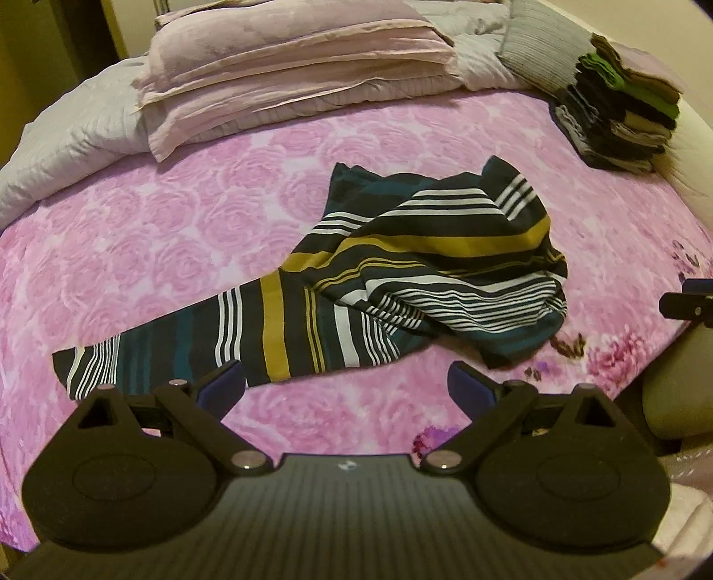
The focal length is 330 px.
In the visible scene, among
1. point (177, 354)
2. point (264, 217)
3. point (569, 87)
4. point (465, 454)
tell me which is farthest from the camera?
point (569, 87)

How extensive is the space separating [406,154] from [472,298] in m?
0.347

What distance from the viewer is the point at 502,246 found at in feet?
1.438

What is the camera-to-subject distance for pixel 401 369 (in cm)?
40.6

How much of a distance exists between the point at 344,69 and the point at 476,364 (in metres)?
0.651

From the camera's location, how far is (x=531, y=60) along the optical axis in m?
0.716

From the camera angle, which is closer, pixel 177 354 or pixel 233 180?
pixel 177 354

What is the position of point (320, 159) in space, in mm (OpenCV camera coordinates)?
(-49, -247, 622)

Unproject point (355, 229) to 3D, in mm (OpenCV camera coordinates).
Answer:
(16, -84, 499)

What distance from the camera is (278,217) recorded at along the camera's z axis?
0.539 metres

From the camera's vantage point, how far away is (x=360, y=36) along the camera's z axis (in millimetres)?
574

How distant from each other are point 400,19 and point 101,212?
2.573 feet

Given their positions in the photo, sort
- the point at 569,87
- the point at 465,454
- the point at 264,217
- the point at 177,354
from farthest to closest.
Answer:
1. the point at 569,87
2. the point at 264,217
3. the point at 177,354
4. the point at 465,454

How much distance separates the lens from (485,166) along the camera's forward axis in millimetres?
463

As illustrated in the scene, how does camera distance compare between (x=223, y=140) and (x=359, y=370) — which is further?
(x=223, y=140)

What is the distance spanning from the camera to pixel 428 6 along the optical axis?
3.290 feet

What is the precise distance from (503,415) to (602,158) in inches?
36.89

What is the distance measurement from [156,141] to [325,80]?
0.391 m

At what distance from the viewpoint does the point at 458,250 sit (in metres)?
0.457

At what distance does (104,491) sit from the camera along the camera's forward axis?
0.041 m

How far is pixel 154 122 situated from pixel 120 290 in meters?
0.377

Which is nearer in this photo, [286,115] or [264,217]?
[264,217]

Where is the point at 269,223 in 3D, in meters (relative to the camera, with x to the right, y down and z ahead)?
(-0.123, -0.102, 0.533)
